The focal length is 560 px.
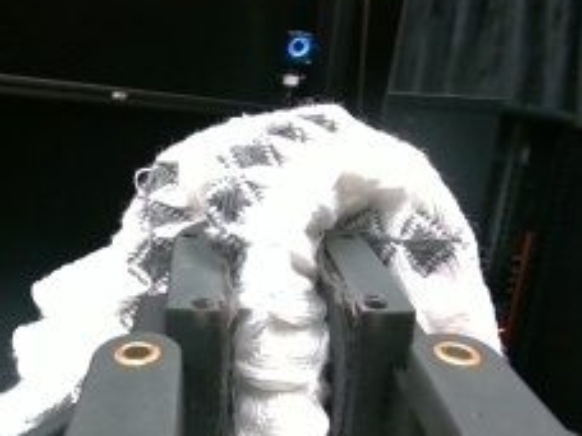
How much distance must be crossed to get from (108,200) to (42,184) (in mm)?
179

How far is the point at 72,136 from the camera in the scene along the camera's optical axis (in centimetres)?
122.3

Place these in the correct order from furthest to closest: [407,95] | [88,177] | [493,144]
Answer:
[407,95] → [493,144] → [88,177]

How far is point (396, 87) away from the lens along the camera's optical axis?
2.69m

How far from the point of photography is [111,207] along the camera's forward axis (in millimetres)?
1341

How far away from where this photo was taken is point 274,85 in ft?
5.45

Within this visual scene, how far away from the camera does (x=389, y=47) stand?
1.73 m

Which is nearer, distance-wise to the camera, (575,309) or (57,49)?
(57,49)

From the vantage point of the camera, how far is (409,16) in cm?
259.6

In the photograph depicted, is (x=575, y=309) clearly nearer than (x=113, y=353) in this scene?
No

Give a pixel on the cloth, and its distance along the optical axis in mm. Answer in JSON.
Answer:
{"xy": [287, 307], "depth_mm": 84}

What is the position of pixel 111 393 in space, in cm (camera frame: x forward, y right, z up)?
(6.0, -2.0, -2.0)

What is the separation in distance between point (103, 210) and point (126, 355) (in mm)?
1333

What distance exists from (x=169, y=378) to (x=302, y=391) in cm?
2.6

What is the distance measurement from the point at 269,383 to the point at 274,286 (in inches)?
0.56

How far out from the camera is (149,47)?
132.2 cm

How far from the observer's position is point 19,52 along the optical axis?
109.7 centimetres

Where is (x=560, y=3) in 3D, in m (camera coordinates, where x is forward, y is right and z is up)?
(2.197, 0.974, 0.786)
